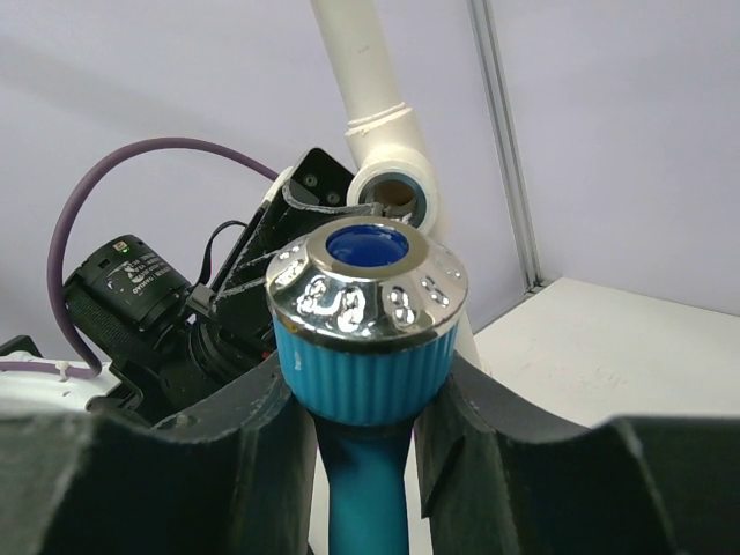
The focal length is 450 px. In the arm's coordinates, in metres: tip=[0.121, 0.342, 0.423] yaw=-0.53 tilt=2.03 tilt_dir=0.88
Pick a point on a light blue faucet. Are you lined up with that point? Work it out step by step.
Light blue faucet: at (367, 305)
Where the gripper would land if it went straight down: below the picture
Gap right in the picture ~ 0.013 m
Gap up in the picture ~ -0.058 m (measured parallel to the ground, though from here the point appears above the landing spot)
Picture right, in the arm's axes = (cos(yaw), sin(yaw)) = (cos(-0.53), sin(-0.53)) = (0.863, -0.506)
Picture up, in the arm's axes = (-sin(yaw), cos(yaw)) = (0.506, 0.863)
Move = gap right * picture right + gap up * picture up = 0.013 * (0.863, -0.506) + (-0.058) * (0.506, 0.863) = (-0.018, -0.057) m
Goal = tip + move = (0.121, 0.342) + (-0.018, -0.057) = (0.103, 0.285) m
Distance to move = sqrt((-0.018)**2 + (-0.057)**2) = 0.060 m
Lined up (within 0.02 m)? 0.060 >= 0.02, so no
